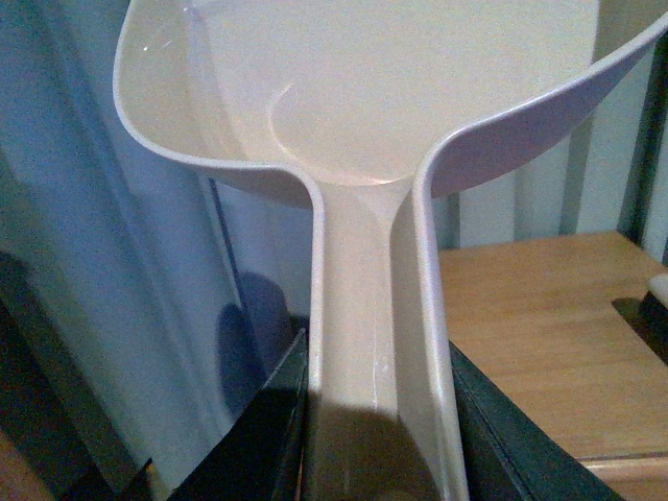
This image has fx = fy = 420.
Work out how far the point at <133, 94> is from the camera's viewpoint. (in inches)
The camera is 6.8 in from the point at <133, 94>.
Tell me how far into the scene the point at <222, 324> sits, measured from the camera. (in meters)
Its depth is about 0.724 m.
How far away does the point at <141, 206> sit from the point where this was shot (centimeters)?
Maybe 61.4 cm.
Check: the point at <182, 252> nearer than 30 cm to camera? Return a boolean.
false
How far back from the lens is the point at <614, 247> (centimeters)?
It's roughly 65.7 cm from the lens.
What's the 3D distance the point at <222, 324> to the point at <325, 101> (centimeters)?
Straight line: 58.9 cm.
